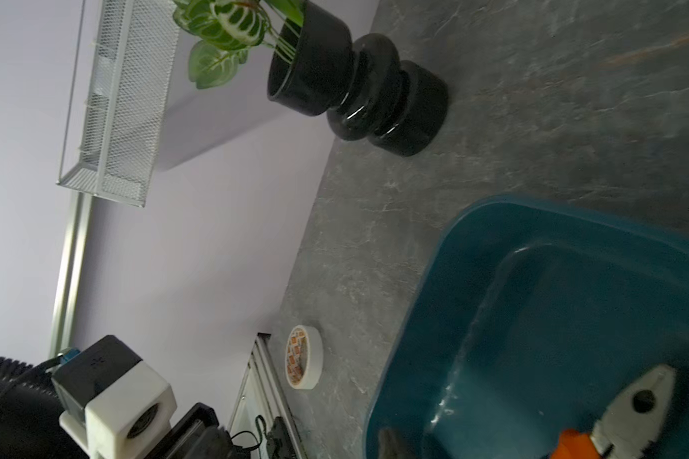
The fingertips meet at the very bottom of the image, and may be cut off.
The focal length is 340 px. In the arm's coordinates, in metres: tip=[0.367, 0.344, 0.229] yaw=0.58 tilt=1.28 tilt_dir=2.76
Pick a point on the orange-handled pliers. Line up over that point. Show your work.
Orange-handled pliers: pixel (626, 430)
Where the gripper would land: (638, 442)
Error right in the image ≈ -0.003 m
Error up in the image ≈ 0.005 m
Image right, in the arm's axes = (cos(yaw), sin(yaw)) = (cos(0.58), sin(0.58)) = (0.836, 0.548)
Image up, in the arm's axes = (-sin(yaw), cos(yaw)) = (-0.548, 0.836)
Move = error right × image right + error up × image up = -0.003 × (0.836, 0.548) + 0.005 × (-0.548, 0.836) = (-0.005, 0.003) m
New position = tip + move = (0.367, 0.344) + (-0.005, 0.003) = (0.362, 0.347) m
Distance to move = √((-0.005)² + 0.003²) = 0.006 m
Already lined up (within 0.02 m)? 0.006 < 0.02, so yes
